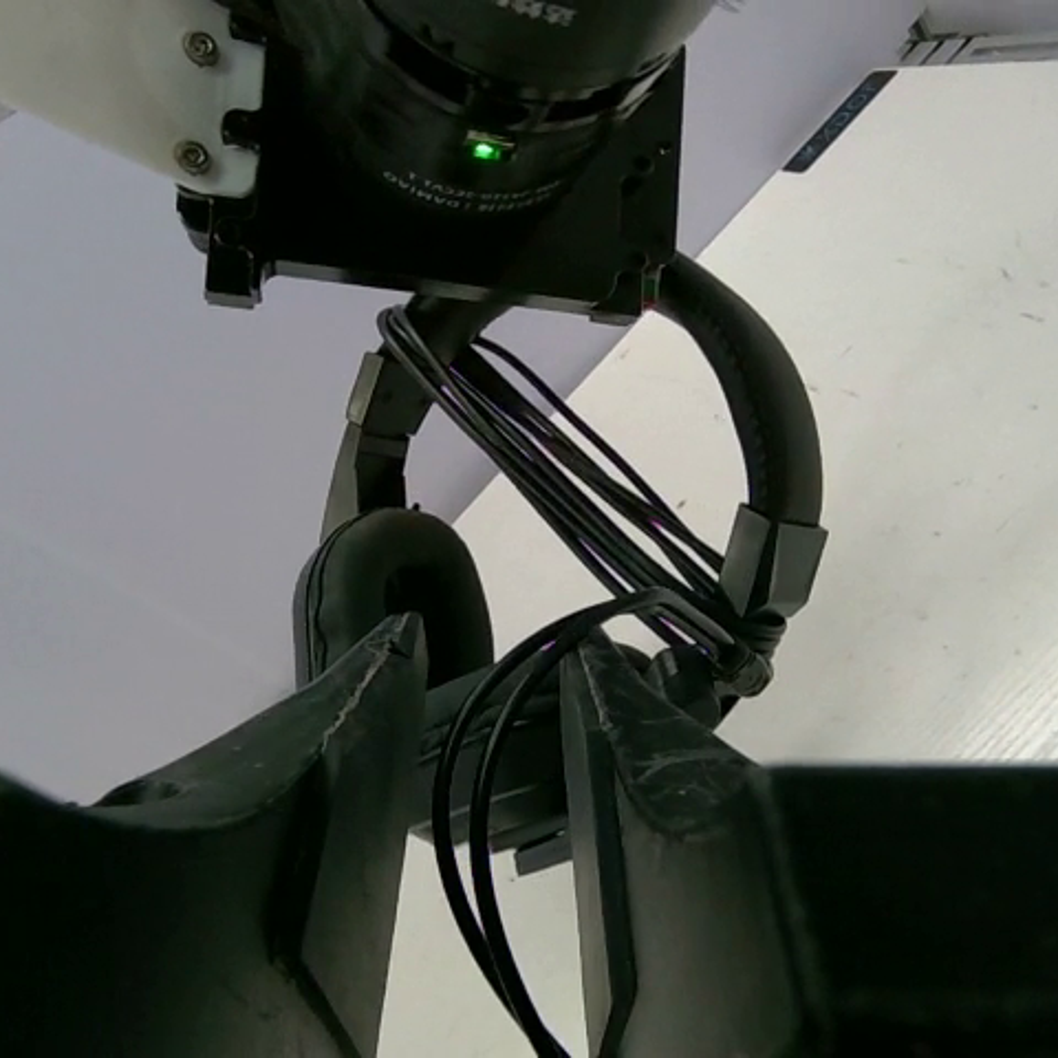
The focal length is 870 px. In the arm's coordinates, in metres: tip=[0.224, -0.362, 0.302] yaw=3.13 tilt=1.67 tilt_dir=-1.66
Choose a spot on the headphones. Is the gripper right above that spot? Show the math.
Headphones: pixel (389, 560)
Spot straight below the gripper: (1009, 1047)
Error right in the image ≈ -0.078 m
Error up in the image ≈ 0.095 m
Image right, in the arm's axes = (cos(yaw), sin(yaw)) = (cos(3.13), sin(3.13)) = (-1.000, 0.012)
Image up, in the arm's axes = (-sin(yaw), cos(yaw)) = (-0.012, -1.000)
Move = error right * image right + error up * image up = -0.078 * (-1.000, 0.012) + 0.095 * (-0.012, -1.000) = (0.077, -0.096) m
Goal = tip + move = (0.224, -0.362) + (0.077, -0.096) = (0.301, -0.458) m
Distance to move = sqrt(0.077^2 + (-0.096)^2) = 0.123 m
Lined up (within 0.02 m)? 0.123 >= 0.02, so no
